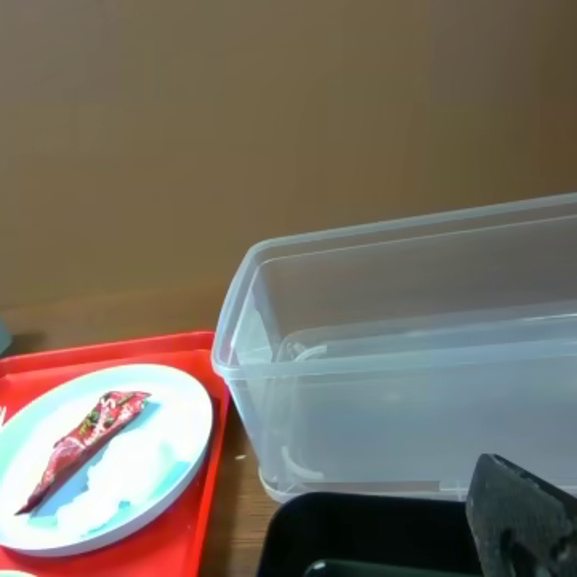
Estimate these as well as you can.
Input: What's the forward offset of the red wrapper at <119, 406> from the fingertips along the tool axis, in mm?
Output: 276
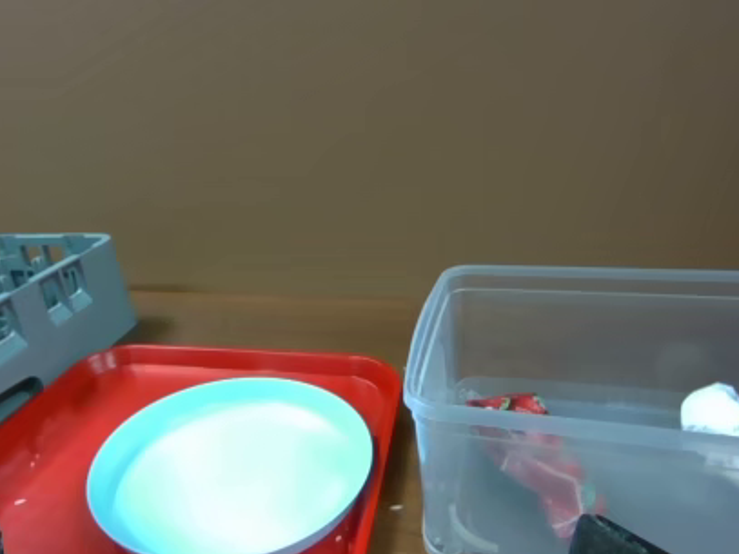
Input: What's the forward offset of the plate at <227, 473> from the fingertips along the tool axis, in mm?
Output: 246
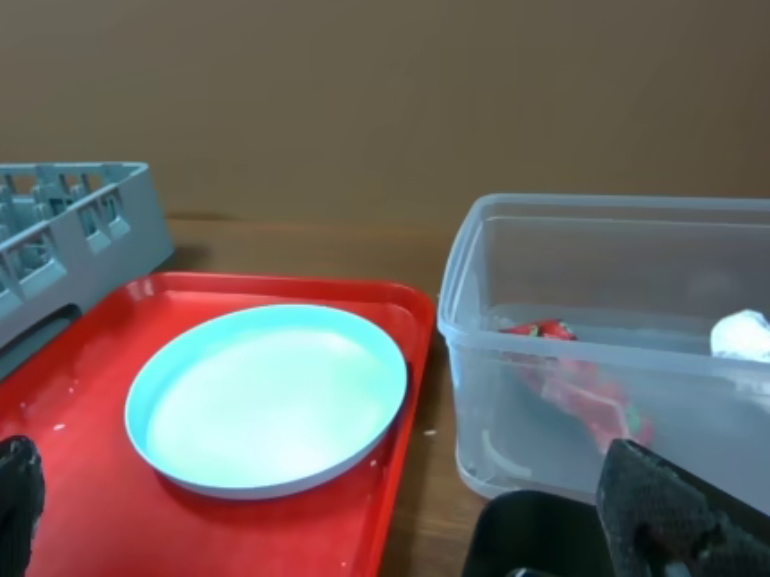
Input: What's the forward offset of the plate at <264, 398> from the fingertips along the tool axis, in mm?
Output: 246
